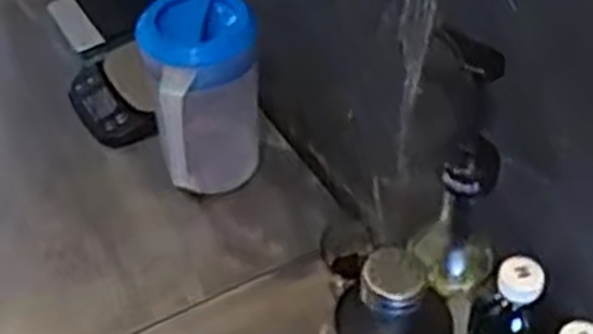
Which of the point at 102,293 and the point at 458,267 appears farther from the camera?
the point at 102,293

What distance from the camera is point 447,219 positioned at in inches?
28.87

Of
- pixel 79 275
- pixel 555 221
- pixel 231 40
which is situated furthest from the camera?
pixel 79 275

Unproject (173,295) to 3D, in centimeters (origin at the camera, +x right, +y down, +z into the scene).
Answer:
(-13.4, 13.9, 94.8)

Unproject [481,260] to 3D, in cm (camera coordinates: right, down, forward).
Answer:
(15.3, 7.8, 76.2)

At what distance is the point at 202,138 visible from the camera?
105.6 cm

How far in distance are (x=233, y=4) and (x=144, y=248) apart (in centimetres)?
29.1

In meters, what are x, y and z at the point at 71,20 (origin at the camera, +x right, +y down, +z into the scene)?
(-0.346, -0.225, 1.310)

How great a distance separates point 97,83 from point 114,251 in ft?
0.872

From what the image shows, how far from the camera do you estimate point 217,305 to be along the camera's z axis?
94.8 centimetres

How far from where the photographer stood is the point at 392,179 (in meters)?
0.886

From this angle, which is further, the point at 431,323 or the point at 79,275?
the point at 79,275

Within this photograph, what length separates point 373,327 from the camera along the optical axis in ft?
2.360

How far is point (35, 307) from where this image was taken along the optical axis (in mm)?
931

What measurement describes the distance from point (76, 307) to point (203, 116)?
0.893ft

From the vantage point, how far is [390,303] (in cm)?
67.9

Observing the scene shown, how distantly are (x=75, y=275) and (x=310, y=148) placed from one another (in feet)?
1.048

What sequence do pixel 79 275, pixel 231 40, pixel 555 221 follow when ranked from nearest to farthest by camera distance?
pixel 555 221
pixel 231 40
pixel 79 275

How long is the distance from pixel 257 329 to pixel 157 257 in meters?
0.137

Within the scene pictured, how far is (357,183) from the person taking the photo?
3.460 ft

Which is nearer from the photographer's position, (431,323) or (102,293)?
(431,323)

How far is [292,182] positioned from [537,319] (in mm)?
414

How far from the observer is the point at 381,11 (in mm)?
798
